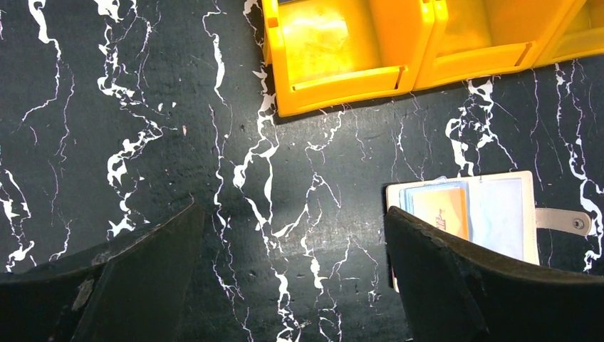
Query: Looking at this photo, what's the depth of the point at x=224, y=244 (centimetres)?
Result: That's 28.1 centimetres.
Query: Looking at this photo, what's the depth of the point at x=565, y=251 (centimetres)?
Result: That's 32.9 centimetres.
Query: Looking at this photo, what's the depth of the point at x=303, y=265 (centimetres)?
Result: That's 29.1 centimetres.
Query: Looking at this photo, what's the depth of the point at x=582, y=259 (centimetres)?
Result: That's 33.2 centimetres.
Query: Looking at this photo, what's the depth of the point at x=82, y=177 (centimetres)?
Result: That's 26.3 centimetres.
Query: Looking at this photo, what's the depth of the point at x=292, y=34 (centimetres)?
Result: That's 28.1 centimetres.
